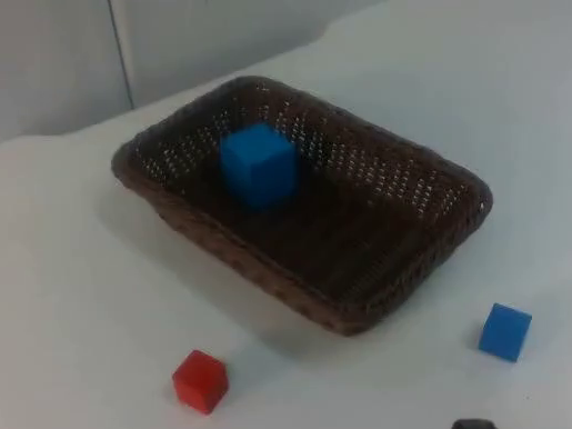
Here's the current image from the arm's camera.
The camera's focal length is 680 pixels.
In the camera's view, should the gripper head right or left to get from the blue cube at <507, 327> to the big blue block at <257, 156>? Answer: left
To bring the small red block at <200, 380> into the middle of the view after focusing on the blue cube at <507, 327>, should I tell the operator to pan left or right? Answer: left
